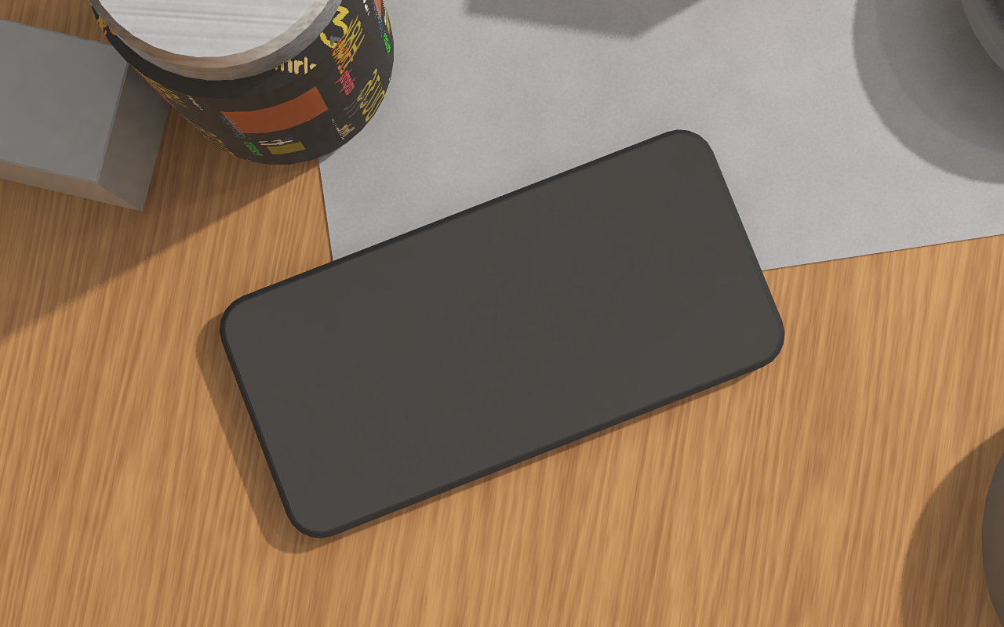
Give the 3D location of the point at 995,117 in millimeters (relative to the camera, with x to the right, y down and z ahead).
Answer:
(146, -58, 428)

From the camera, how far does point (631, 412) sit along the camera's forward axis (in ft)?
1.354

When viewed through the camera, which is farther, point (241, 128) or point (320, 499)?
point (320, 499)

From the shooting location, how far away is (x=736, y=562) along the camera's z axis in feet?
1.371

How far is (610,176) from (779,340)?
0.221 feet

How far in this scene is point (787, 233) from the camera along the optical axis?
0.425 metres

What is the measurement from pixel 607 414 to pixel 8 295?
0.179 metres

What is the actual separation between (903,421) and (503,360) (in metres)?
0.118

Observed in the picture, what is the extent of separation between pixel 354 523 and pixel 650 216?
0.401 ft

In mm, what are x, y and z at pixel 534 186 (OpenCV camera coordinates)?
(9, -37, 418)

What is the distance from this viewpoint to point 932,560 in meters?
0.418

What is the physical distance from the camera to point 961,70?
1.407ft

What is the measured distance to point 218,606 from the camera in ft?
1.367

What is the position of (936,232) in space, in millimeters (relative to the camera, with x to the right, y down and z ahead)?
(128, -24, 425)

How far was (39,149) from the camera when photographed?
37.9cm

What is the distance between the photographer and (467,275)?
416 mm

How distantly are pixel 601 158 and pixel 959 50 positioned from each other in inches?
4.43

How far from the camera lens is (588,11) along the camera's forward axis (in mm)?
430

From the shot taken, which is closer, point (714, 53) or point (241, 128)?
point (241, 128)
